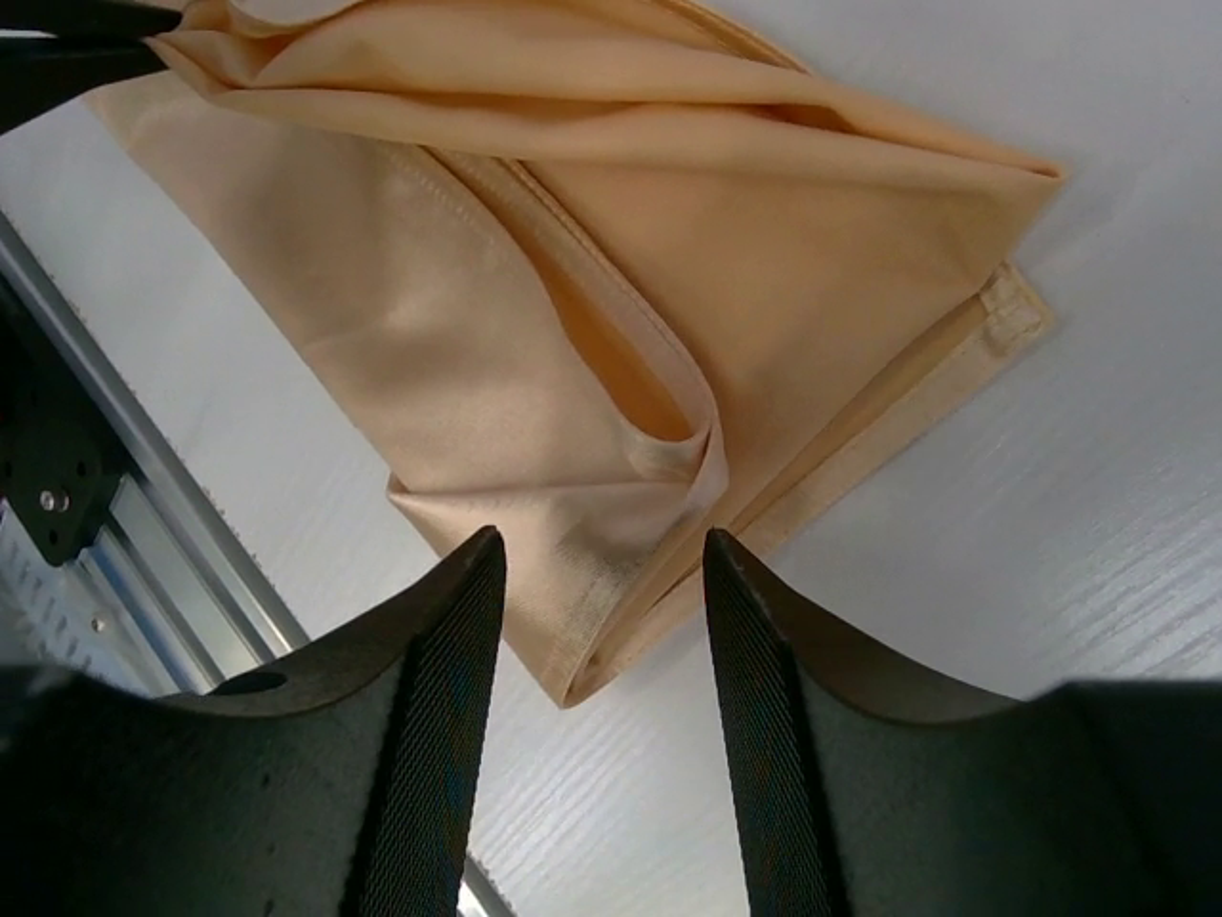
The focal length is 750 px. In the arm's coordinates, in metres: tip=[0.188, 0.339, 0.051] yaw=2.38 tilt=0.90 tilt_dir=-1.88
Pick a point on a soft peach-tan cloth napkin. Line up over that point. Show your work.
Soft peach-tan cloth napkin: at (634, 281)
Spot straight below the gripper: (644, 531)
Error right in the image ≈ -0.009 m
Error up in the image ≈ 0.056 m
Image right, in the arm's axes = (cos(yaw), sin(yaw)) = (cos(2.38), sin(2.38)) = (-0.724, 0.690)
Image up, in the arm's axes = (-sin(yaw), cos(yaw)) = (-0.690, -0.724)
Move = error right * image right + error up * image up = -0.009 * (-0.724, 0.690) + 0.056 * (-0.690, -0.724) = (-0.032, -0.047) m
Goal = tip + move = (0.188, 0.339) + (-0.032, -0.047) = (0.156, 0.292) m
Distance to move = sqrt((-0.032)^2 + (-0.047)^2) = 0.057 m
Already lined up (within 0.02 m)? 0.057 >= 0.02, so no
